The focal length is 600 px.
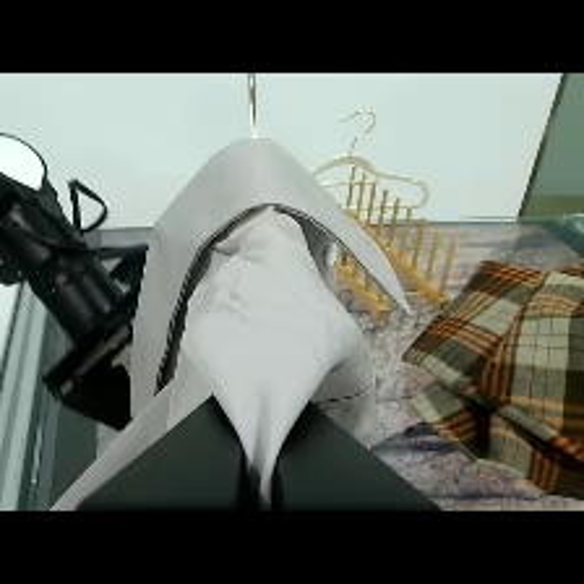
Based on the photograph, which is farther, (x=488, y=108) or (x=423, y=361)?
(x=488, y=108)

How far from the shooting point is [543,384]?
2.089 feet

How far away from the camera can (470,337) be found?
706 millimetres

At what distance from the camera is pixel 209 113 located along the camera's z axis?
3.084ft

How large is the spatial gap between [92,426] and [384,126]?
2.308 ft

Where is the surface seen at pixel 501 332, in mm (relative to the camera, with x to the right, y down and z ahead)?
(287, 11, 690)

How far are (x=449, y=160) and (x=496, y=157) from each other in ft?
0.30

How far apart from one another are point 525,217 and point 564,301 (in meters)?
0.58

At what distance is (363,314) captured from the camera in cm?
84.3

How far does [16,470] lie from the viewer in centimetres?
57.5

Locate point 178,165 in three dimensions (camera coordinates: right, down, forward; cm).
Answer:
(-12.2, -25.8, 97.7)

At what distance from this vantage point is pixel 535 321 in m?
0.67

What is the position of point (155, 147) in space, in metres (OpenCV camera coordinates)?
(-0.156, -0.281, 0.953)

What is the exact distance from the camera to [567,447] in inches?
24.16

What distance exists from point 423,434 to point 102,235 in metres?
0.62

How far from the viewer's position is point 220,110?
0.94 m

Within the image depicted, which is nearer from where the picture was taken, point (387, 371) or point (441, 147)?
point (387, 371)

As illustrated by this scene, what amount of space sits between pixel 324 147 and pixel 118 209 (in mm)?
363

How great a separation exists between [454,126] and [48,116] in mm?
673

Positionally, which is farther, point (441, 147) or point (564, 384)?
point (441, 147)

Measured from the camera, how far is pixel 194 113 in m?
0.94
